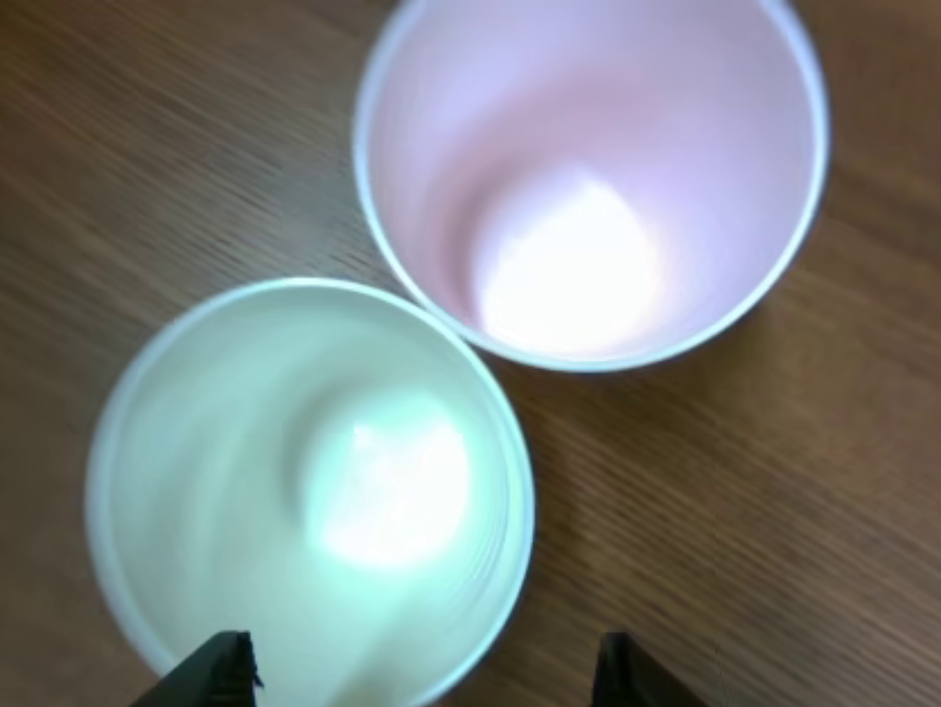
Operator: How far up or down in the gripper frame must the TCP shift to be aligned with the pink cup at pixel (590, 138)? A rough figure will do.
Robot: 2 inches up.
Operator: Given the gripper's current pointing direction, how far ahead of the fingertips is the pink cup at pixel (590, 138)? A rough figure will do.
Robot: 5 inches.
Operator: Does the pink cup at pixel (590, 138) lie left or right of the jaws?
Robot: Right.
